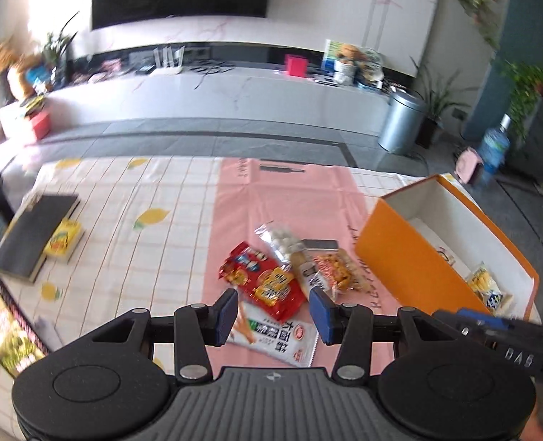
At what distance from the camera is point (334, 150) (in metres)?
1.47

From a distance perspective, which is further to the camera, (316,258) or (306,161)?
(306,161)

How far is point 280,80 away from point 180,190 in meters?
1.28

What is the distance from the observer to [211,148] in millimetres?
1337

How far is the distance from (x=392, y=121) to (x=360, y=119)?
231 millimetres

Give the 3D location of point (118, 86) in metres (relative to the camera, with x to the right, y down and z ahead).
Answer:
(-0.968, -0.863, 1.344)

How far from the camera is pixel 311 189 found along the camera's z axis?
1.673 feet

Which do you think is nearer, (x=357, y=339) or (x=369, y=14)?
(x=357, y=339)

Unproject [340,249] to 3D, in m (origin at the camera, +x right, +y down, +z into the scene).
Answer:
(0.110, 0.046, 0.412)

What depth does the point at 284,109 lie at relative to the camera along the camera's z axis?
1585mm

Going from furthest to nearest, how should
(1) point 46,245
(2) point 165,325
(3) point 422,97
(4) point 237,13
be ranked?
(3) point 422,97 > (4) point 237,13 > (1) point 46,245 > (2) point 165,325

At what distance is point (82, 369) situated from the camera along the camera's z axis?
0.160ft

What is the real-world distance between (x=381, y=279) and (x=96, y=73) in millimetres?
2133

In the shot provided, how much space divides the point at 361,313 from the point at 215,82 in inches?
64.35

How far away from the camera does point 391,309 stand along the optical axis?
1.125ft

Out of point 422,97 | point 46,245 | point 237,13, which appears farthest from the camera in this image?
point 422,97

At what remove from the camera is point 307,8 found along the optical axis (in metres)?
1.29

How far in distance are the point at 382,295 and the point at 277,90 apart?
4.788 feet

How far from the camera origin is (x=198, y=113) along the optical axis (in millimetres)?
1555

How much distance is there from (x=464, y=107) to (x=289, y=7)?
1687 mm

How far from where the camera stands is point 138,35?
1314 millimetres

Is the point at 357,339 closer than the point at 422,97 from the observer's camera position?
Yes

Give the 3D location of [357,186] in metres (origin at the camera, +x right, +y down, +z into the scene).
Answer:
(0.182, -0.073, 0.544)
